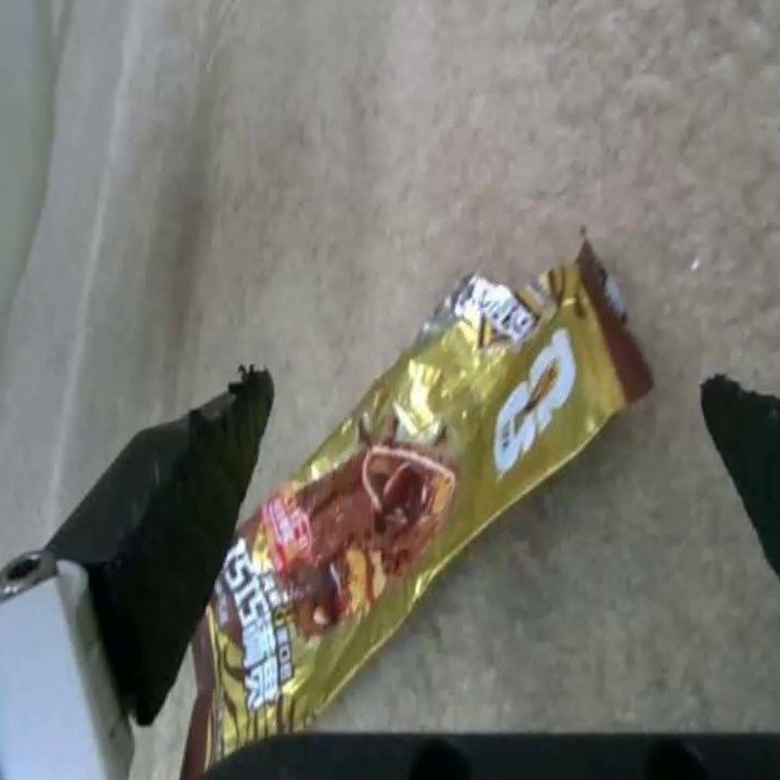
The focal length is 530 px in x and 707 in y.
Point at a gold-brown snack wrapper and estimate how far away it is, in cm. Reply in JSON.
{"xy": [512, 377], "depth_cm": 16.5}
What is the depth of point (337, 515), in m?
0.202
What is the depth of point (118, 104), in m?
0.438
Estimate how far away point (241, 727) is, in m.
0.203
